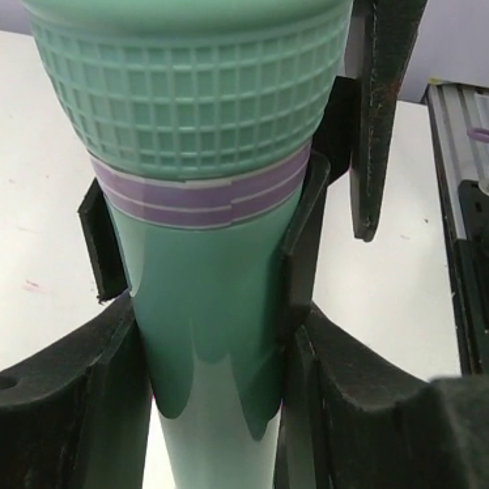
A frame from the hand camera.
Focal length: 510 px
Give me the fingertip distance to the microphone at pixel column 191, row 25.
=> The microphone at pixel column 191, row 25 is 10.1 cm away.
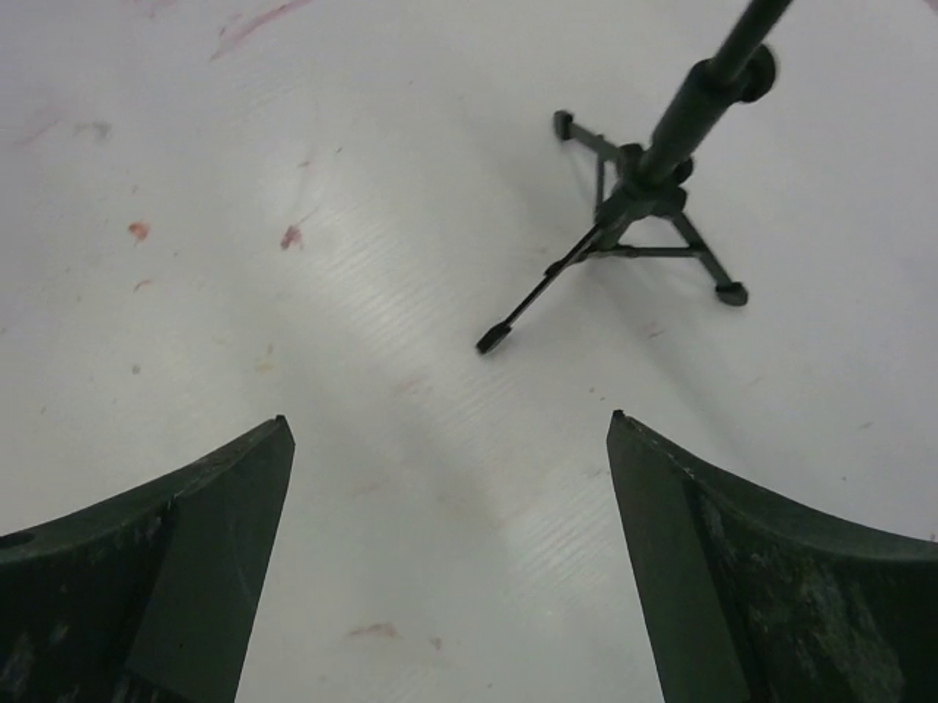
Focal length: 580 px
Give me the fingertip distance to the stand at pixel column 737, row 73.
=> The stand at pixel column 737, row 73 is 15.0 cm away.
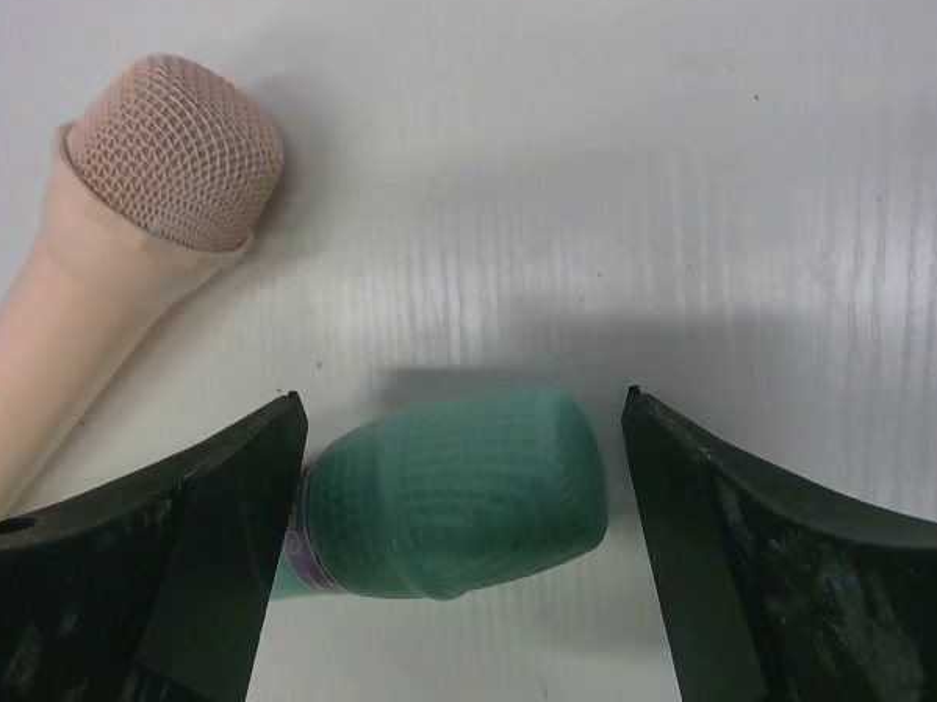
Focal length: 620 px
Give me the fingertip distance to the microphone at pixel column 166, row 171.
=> The microphone at pixel column 166, row 171 is 8.7 cm away.
